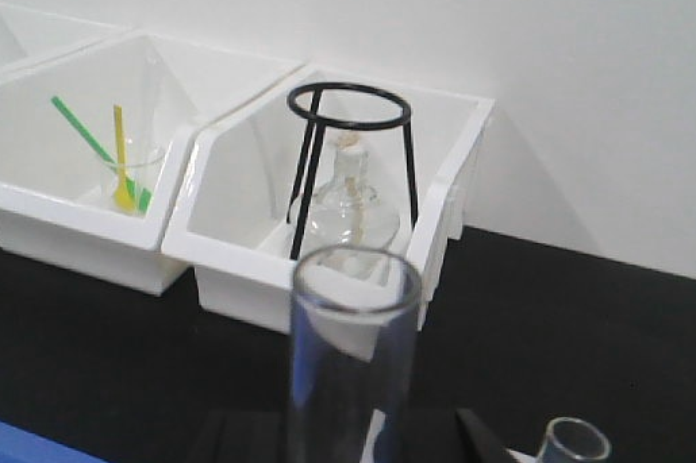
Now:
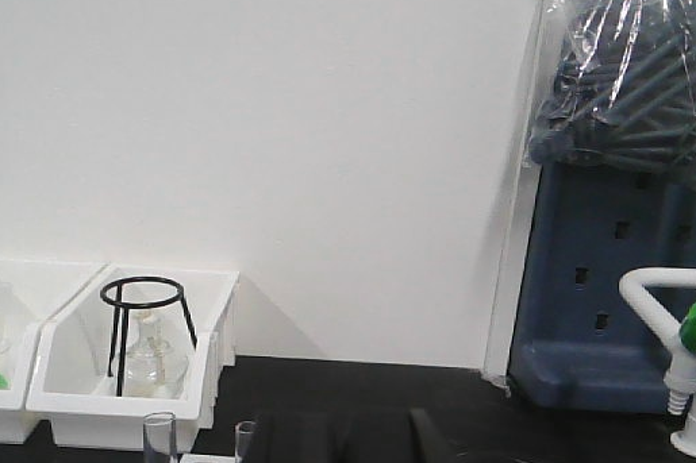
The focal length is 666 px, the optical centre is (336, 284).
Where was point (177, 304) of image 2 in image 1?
[398, 132]
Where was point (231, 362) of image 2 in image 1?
[457, 234]
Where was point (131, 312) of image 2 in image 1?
[329, 133]
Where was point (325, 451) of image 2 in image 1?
on the gripper
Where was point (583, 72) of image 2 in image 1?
out of view
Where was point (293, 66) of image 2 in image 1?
out of view
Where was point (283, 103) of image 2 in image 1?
out of view
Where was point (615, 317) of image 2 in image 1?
out of view
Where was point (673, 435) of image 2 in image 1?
out of view
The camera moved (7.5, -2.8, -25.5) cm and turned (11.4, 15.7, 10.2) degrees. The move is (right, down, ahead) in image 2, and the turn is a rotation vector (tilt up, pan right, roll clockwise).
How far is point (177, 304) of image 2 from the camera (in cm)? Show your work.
Same point in image 1: (398, 132)
Lens distortion: small
Without the rotation = (398, 132) rotated by (-11.4, -15.7, -10.2) degrees = (199, 274)
Disparity in y = 274 - 304 = -30 px
Pixels from centre = 274 - 284 = -10 px
Depth = (focal length · move down - pixels from centre · move ahead) / disparity = (666 · (-2.8) - (-10) · (-25.5)) / (-30) = (-1864.8 - 255) / (-30) = -2119.8 / (-30) = 70.7 cm
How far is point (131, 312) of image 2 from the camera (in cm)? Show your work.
Same point in image 1: (329, 133)
Lens distortion: small
Without the rotation = (329, 133) rotated by (-11.4, -15.7, -10.2) degrees = (128, 285)
Disparity in y = 285 - 312 = -27 px
Pixels from centre = 285 - 284 = 1 px
Depth = (focal length · move down - pixels from centre · move ahead) / disparity = (666 · (-2.8) - 1 · (-25.5)) / (-27) = (-1864.8 - (-25.5)) / (-27) = -1839.3 / (-27) = 68.1 cm
